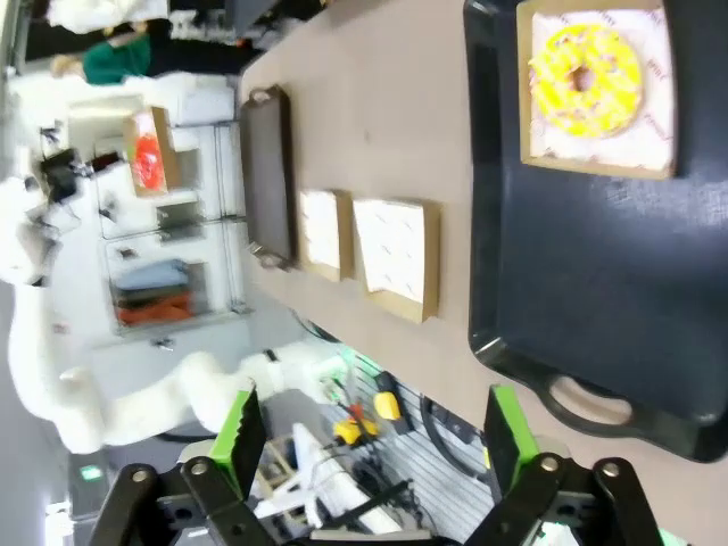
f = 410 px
the spot at pixel 65,59 depth from viewpoint:
1851 millimeters
the spot at pixel 322,379 depth:
1020 millimeters
depth at the spot at pixel 658,444:
256 millimeters
the spot at pixel 702,372 camera depth:
238 millimeters
the spot at pixel 112,120 observed depth:
3129 millimeters
the spot at pixel 325,504 observed depth:
1169 millimeters
